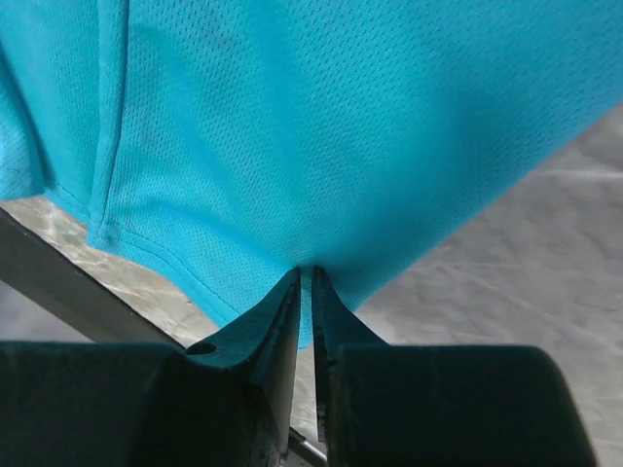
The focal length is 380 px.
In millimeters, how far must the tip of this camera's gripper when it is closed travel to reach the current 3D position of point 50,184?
125

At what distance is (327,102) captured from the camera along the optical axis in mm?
96

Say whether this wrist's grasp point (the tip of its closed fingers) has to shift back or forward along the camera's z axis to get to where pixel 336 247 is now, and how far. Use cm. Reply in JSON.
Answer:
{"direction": "back", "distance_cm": 2.2}

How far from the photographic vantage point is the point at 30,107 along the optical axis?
5.47 inches

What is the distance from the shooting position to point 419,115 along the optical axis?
0.297ft

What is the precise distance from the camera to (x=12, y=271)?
0.28 meters

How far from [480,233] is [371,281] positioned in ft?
0.14

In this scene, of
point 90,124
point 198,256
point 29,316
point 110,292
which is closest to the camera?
point 90,124

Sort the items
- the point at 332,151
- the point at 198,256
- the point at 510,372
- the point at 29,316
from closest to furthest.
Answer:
the point at 510,372
the point at 332,151
the point at 198,256
the point at 29,316

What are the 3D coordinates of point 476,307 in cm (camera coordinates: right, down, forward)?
(5.5, 2.7, 13.3)

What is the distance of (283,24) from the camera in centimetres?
8.6

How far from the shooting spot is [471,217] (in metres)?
0.10

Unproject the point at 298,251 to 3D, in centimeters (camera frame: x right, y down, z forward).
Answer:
(-0.7, 0.7, 13.5)

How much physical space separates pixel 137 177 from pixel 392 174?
95 millimetres

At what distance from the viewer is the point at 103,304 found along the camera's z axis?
0.26m

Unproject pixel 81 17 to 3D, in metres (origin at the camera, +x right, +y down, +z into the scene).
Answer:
(-0.065, -0.058, 0.103)

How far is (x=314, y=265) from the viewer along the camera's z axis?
0.449ft

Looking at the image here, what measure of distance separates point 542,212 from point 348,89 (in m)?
0.06

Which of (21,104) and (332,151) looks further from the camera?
(21,104)

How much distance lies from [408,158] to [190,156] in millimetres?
71

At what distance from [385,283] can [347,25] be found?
3.33 inches

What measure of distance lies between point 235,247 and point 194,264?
1.11 inches

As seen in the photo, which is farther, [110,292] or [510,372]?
[110,292]

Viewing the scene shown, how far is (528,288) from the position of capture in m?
0.12

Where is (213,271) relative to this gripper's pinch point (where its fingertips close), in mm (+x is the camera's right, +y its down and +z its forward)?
(-40, -1, 14)

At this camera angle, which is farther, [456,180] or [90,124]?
[90,124]

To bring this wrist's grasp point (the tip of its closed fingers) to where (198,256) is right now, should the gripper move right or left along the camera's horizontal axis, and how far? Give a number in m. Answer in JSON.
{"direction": "left", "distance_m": 0.046}
